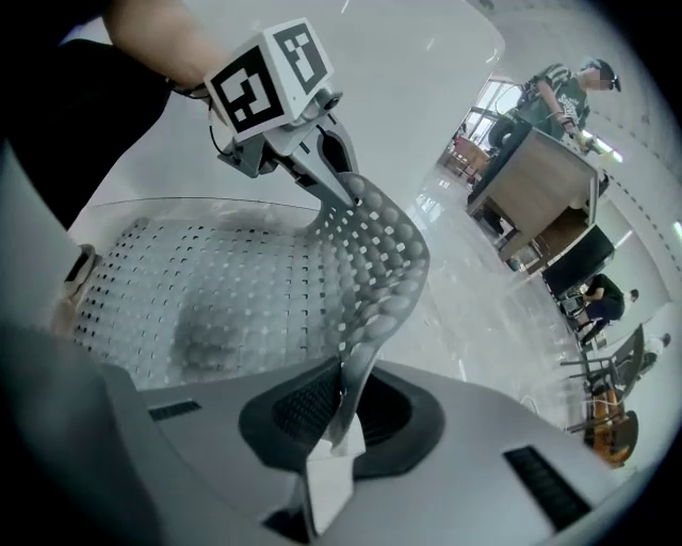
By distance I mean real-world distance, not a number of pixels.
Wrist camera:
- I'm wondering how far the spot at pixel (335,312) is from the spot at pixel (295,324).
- Around 0.062 m, point to point.
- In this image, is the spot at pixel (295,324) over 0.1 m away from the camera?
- yep
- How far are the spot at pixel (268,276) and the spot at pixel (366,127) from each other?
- About 0.339 m apart.
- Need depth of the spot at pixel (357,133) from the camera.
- Its depth is about 0.258 m.
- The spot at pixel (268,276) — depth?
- It's roughly 0.254 m from the lens.
